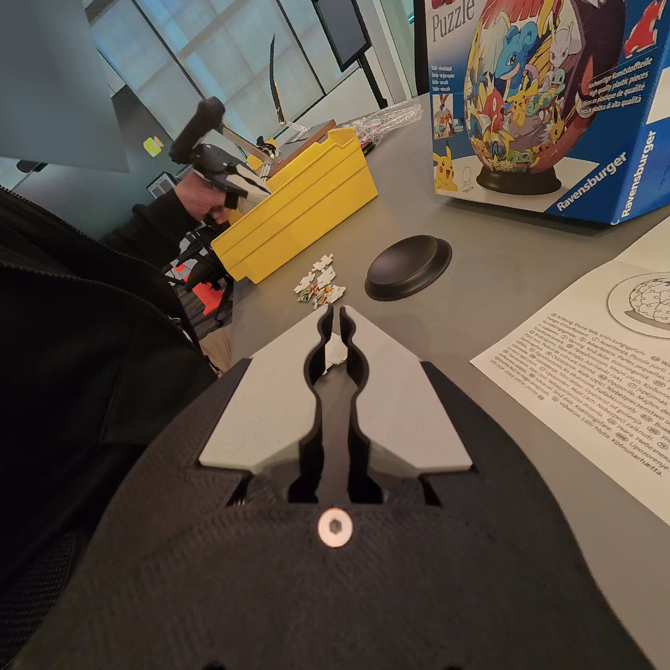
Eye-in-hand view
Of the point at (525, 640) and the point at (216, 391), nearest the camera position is the point at (525, 640).
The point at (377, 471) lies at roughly 7.1 centimeters from the camera.
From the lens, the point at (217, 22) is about 363.0 centimeters away.
